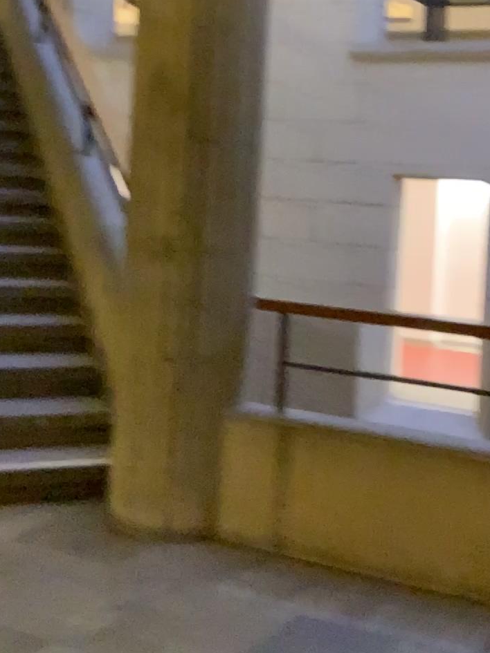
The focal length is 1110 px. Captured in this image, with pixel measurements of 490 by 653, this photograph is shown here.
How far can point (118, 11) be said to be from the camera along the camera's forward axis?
4.27 meters

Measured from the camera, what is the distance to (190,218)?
13.9 ft

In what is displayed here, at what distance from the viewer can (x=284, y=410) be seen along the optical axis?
4.28 m

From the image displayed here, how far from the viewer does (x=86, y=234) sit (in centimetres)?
459

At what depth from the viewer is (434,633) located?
357 cm

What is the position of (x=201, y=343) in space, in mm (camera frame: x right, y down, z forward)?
(-169, 63, 4319)

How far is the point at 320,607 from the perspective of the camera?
3737mm

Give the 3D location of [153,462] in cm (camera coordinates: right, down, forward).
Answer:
(-35, 52, 436)

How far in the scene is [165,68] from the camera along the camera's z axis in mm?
4123

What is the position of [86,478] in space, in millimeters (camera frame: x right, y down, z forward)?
(-669, 637, 4844)

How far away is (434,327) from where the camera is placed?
4027 mm

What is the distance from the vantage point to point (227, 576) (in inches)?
156
